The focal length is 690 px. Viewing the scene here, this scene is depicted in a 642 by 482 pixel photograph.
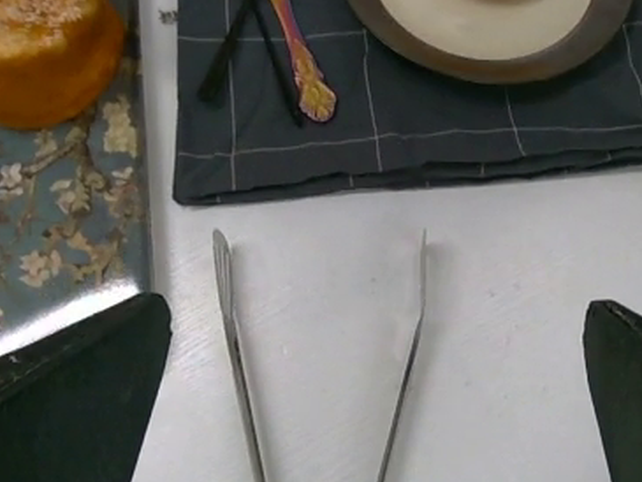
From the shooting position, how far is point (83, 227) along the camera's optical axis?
0.462m

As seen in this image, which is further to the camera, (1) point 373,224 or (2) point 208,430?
(1) point 373,224

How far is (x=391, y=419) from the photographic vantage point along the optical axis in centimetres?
41.9

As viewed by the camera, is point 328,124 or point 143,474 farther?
point 328,124

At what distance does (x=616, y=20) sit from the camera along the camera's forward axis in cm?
45.9

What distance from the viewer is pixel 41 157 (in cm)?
47.7

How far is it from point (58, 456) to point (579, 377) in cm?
37.3

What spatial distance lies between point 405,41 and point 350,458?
0.903ft

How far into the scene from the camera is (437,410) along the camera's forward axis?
0.418m

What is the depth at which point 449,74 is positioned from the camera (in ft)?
1.475

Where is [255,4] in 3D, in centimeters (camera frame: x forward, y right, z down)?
(50.4, -4.6, -17.2)

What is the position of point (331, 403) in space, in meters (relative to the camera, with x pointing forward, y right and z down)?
(0.423, 0.007, 0.099)

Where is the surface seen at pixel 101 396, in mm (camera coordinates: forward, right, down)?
(124, -38, 27)

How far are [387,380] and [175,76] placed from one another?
256 mm

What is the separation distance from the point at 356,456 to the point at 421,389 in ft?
0.183

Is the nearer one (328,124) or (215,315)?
(215,315)

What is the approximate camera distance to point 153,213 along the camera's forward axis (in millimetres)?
467

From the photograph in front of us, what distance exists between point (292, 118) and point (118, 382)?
0.363m

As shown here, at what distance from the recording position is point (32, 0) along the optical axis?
42.2 cm

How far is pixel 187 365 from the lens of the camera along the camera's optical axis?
17.17 inches

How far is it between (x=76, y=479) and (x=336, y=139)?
372mm
